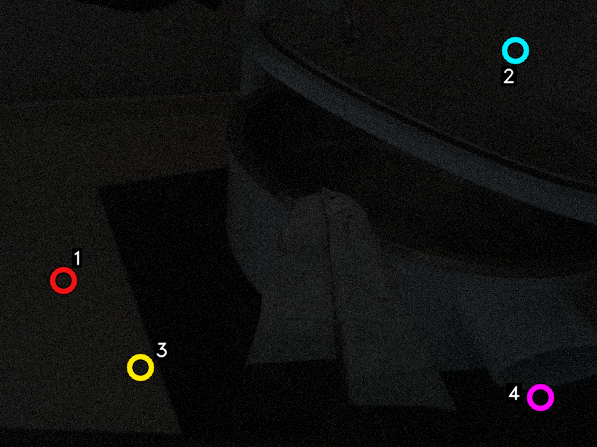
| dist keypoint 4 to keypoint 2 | 39 centimeters |
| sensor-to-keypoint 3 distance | 25 centimeters |
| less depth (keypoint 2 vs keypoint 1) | keypoint 1 |
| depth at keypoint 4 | 28 centimeters |
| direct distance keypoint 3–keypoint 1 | 11 centimeters |
